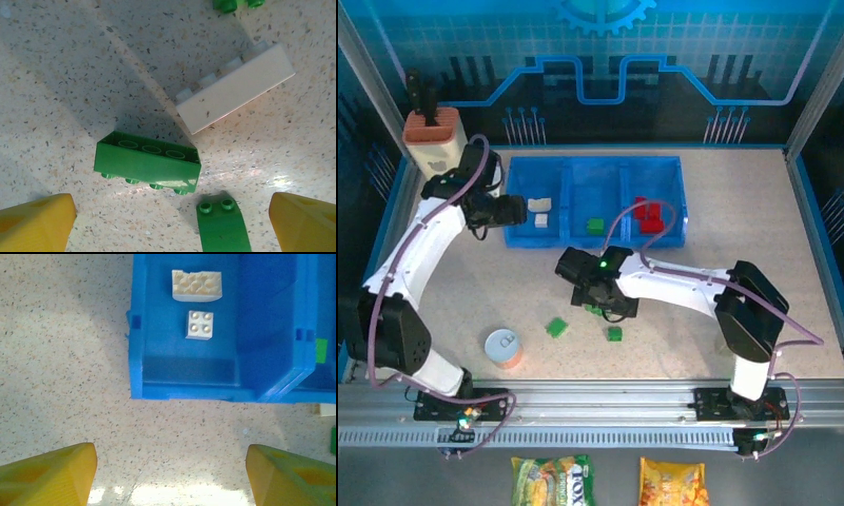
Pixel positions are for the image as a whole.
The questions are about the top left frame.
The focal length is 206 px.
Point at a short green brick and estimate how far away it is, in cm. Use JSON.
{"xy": [220, 227], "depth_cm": 14.1}
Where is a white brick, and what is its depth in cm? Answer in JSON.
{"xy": [236, 89], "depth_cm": 11.0}
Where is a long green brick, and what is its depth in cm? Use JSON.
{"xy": [148, 162], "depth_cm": 12.2}
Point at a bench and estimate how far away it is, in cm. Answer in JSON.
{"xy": [63, 78], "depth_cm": 14.6}
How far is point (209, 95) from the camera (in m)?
0.112
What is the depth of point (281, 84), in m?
0.138
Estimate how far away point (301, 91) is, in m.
0.138
